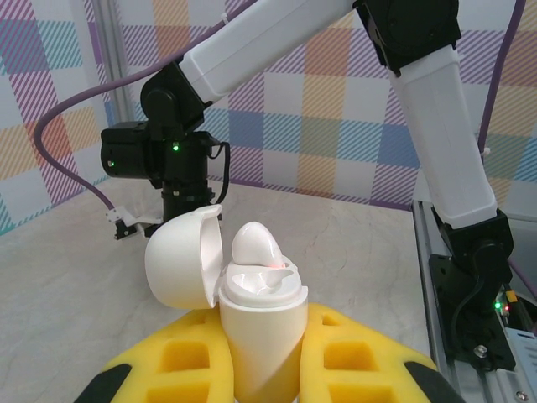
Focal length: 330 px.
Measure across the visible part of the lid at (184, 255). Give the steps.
Physical span ≈ 2.1 cm
Edge pixels: (184, 214), (184, 308)
Span in the image = 308 − 214 = 94 px
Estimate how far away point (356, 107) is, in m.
0.689
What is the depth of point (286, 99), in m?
0.728
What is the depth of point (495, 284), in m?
0.386
